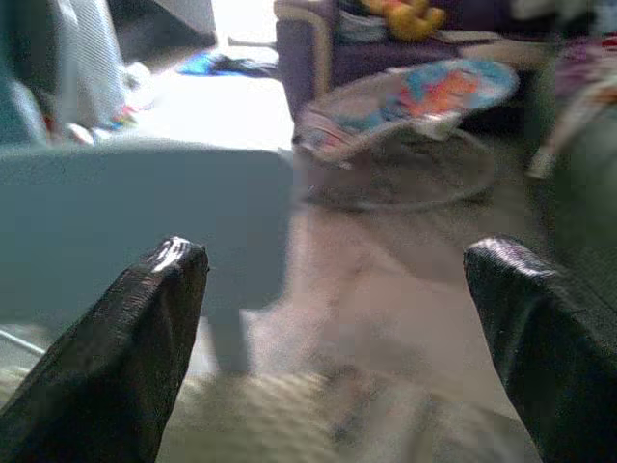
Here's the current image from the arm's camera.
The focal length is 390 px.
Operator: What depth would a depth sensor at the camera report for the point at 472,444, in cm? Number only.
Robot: 74.5
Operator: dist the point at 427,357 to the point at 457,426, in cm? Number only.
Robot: 14.6
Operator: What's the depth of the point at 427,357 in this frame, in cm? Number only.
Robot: 86.4
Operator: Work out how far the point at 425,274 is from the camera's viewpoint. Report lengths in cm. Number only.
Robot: 103.0
